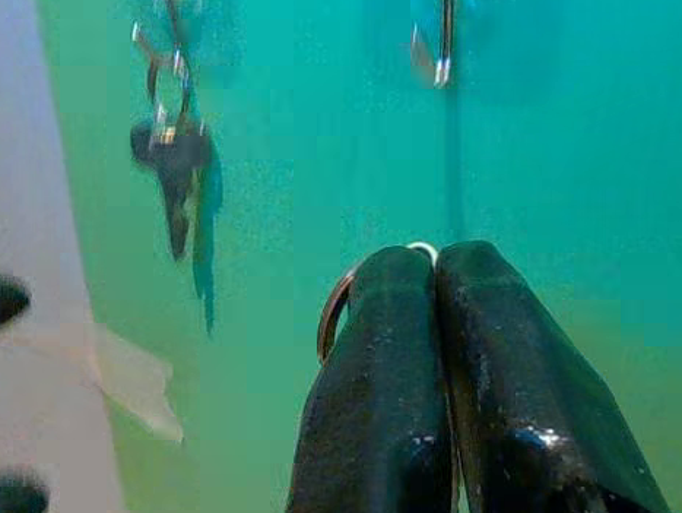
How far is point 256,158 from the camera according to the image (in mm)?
188

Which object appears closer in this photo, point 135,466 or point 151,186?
point 151,186

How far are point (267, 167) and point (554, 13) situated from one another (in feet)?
0.324

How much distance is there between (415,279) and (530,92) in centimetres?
6.6

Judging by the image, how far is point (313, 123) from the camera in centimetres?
16.8

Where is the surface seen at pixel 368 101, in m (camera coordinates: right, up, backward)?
(0.007, 0.041, -0.153)

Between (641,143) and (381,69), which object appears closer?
(641,143)

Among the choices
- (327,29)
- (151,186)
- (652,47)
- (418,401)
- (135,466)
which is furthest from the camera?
(135,466)

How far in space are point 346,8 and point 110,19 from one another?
0.110m

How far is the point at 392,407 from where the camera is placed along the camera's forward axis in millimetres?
61

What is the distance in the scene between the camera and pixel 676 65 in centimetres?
10.6

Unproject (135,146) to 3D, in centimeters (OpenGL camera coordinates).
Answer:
(-7.5, 4.0, -22.0)

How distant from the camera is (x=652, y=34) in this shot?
10.7 centimetres

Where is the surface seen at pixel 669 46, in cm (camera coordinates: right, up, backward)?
(6.2, 4.0, -10.6)

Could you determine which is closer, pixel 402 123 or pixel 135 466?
pixel 402 123

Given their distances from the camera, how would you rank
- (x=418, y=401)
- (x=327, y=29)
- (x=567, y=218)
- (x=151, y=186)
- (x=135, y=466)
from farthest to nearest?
(x=135, y=466) > (x=151, y=186) > (x=327, y=29) > (x=567, y=218) > (x=418, y=401)

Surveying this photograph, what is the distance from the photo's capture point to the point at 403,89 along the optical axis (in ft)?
0.476

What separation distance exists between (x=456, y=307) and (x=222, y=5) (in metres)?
0.139

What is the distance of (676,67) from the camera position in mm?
106

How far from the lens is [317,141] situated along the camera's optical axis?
17.0cm

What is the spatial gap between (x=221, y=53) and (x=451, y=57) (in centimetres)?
8.2

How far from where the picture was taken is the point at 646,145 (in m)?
0.114

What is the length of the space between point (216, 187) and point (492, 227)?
10.3cm
